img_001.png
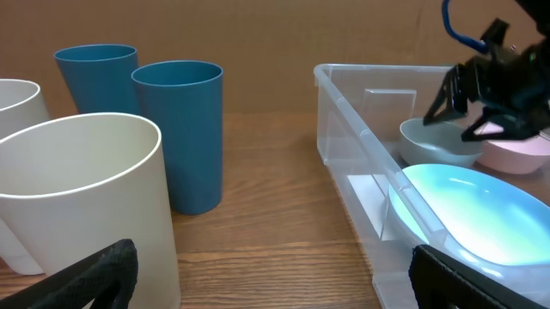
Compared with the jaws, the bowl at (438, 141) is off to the right.
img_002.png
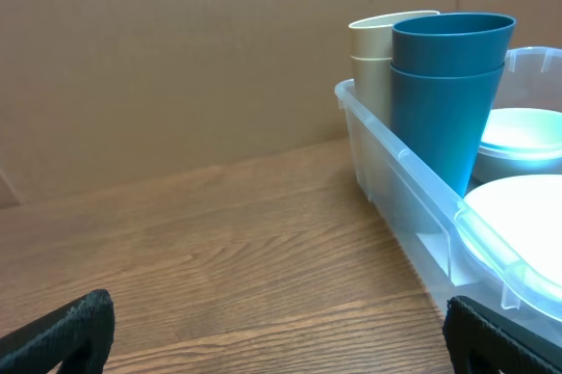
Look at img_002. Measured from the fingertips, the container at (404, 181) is 18.1 cm away.
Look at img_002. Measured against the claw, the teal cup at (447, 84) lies right.
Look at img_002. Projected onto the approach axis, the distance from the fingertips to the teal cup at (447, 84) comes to 19.3 cm.
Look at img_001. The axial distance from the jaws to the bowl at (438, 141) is 32.9 cm.
